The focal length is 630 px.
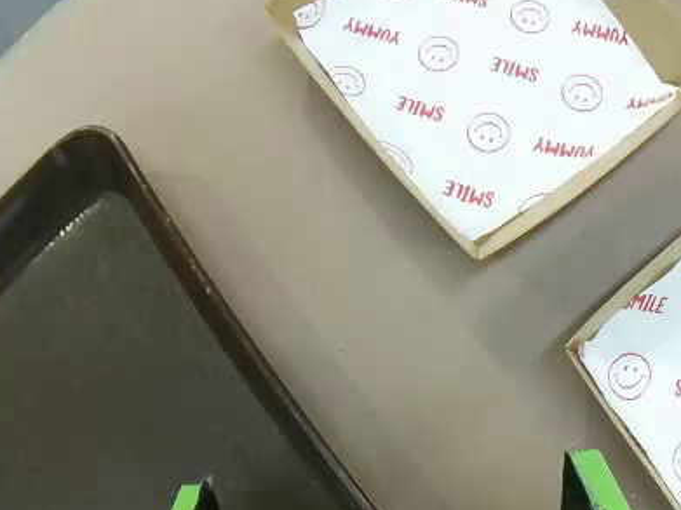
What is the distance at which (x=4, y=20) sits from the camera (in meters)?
1.204

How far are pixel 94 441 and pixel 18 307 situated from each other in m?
0.078

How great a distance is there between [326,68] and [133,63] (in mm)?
104

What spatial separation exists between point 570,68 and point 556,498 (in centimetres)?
18.2

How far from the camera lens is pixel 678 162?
242 millimetres

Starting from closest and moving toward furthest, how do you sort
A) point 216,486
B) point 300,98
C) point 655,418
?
point 655,418 < point 216,486 < point 300,98

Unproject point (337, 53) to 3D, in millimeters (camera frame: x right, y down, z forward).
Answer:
(-3, -91, 276)

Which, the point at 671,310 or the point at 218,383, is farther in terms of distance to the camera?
the point at 218,383

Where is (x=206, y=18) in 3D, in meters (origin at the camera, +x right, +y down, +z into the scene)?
(-0.068, -0.119, 0.298)

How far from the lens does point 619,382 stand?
8.74 inches

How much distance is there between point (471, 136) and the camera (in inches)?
10.20

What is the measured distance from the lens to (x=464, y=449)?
236mm

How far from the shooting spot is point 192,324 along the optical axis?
264 mm

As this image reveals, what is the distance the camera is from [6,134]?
1.017ft

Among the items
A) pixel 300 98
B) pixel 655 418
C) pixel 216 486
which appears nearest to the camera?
pixel 655 418

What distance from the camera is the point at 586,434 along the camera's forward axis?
0.228 meters

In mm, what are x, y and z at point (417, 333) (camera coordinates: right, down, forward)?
(30, 31, 249)

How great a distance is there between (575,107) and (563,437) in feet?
0.455

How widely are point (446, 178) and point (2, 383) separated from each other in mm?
232

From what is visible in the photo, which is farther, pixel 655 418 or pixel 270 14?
pixel 270 14

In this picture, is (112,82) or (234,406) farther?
(112,82)

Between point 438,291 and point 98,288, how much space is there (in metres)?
0.152

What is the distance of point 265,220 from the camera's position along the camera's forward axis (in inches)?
10.65
